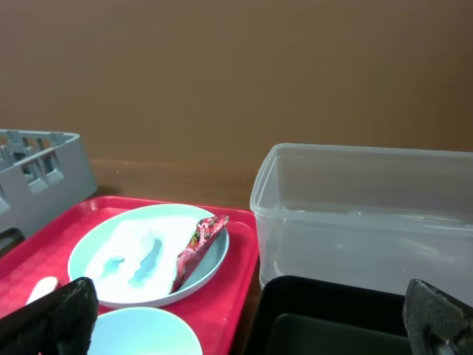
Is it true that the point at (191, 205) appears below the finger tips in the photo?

no

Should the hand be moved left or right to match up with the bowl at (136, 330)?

left

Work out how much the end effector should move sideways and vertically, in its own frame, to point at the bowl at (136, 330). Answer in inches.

3.7 in left and 6.0 in down

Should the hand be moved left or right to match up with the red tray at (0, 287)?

left

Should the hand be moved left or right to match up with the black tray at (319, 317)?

right

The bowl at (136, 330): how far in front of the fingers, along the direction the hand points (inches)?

about 4.4 in

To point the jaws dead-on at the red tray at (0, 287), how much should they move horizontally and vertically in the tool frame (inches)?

11.0 in left and 7.4 in down

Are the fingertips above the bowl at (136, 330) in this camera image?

yes

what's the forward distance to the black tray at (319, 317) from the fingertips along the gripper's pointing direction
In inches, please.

about 5.9 in

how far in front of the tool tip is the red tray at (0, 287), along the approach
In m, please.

about 0.196 m

